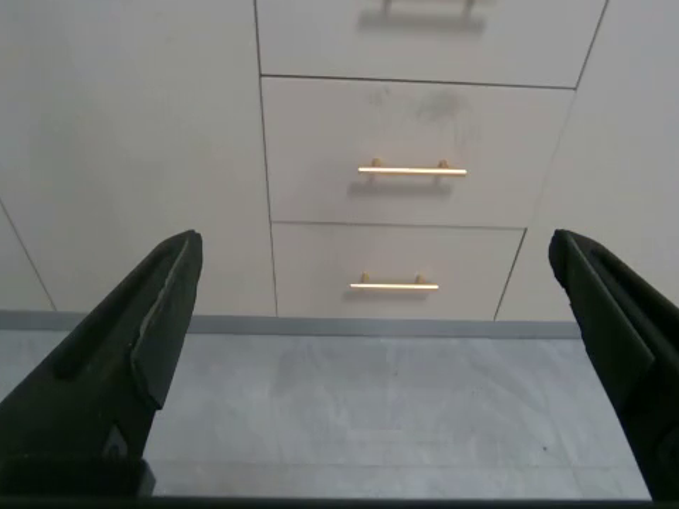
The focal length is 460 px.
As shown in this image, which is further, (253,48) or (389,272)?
(389,272)

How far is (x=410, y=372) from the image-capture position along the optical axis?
2.824ft

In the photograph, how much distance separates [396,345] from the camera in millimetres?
905

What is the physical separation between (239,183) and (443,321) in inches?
17.58

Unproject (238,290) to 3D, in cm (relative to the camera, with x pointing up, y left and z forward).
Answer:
(-6.1, 17.0, 78.3)

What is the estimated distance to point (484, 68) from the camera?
1.810ft

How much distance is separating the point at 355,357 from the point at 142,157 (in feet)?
1.678

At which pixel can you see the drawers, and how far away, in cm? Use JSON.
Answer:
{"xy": [410, 149], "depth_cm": 61.7}

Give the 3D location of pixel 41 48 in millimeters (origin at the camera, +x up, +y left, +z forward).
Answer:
(239, 346, 536)

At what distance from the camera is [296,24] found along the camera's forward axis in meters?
0.524

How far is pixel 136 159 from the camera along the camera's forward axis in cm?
62.8

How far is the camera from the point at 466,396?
2.708 feet

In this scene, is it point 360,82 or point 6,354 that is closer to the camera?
point 360,82

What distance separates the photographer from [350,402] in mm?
811

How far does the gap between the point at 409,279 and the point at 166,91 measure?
1.485 ft

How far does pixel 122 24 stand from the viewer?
0.521m

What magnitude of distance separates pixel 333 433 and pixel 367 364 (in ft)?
0.503
